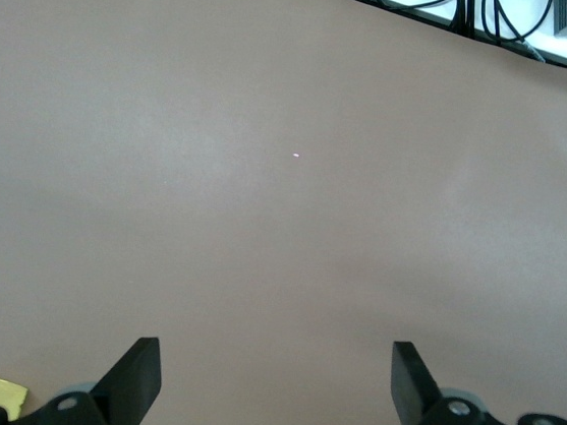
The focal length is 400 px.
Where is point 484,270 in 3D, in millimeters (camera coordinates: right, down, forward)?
(293, 85, 561)

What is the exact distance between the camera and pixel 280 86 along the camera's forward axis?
57.6cm

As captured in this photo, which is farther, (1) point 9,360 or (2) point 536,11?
(1) point 9,360

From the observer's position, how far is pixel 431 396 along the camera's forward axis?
113 mm

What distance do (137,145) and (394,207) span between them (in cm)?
38.7

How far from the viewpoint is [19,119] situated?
1.967ft

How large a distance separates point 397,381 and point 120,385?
93 mm

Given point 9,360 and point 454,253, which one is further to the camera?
point 9,360

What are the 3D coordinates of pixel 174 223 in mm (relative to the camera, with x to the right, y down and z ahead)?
(-160, 16, 588)

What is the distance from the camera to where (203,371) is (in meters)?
0.588

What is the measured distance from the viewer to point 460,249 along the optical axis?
1.846ft

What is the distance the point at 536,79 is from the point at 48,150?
0.726 meters

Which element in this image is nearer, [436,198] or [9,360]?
[436,198]

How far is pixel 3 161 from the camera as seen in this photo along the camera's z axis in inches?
23.69

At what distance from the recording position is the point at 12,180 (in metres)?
0.601

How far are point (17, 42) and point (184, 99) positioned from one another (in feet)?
0.864

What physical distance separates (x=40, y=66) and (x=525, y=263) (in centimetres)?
77.3

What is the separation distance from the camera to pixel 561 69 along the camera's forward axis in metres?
0.550

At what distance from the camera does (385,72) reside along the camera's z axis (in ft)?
1.860

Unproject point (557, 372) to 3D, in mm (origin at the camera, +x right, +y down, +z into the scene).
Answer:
(402, 236, 556)

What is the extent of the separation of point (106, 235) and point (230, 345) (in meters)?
0.245
